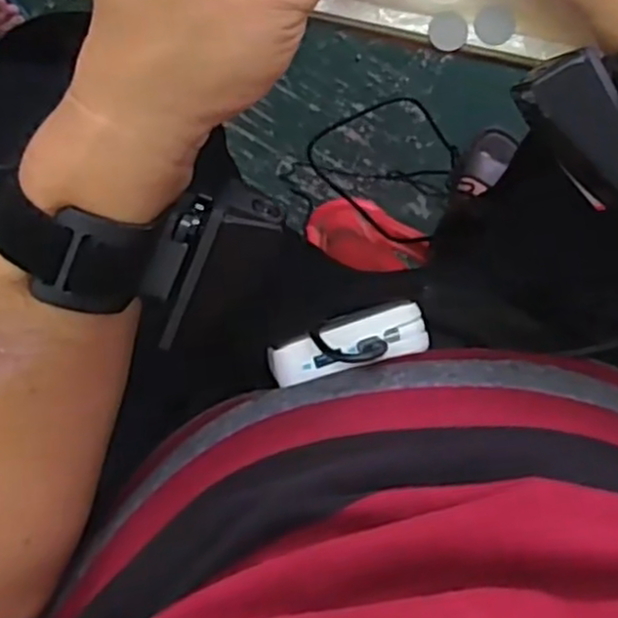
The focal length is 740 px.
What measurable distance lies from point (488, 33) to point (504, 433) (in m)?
0.170

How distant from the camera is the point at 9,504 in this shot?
284mm

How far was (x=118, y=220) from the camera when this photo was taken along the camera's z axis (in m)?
0.260

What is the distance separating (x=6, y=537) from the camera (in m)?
0.289

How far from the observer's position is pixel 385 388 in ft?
1.030

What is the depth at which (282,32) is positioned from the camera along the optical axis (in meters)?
0.233

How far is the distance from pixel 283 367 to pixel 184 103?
0.465ft

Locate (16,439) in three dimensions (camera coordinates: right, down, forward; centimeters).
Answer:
(-9.7, 4.0, 27.8)

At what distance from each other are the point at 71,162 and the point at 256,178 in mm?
842

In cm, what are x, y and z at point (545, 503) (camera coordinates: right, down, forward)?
(8.0, 6.2, 25.9)

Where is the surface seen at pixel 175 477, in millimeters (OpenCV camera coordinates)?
(-51, 62, 321)

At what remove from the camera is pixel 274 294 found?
518mm

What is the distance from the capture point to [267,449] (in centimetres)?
30.2

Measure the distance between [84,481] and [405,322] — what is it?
14.6cm

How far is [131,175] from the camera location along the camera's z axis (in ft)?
0.833

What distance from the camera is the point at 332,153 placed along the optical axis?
105.4 centimetres

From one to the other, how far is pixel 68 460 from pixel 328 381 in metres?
0.103
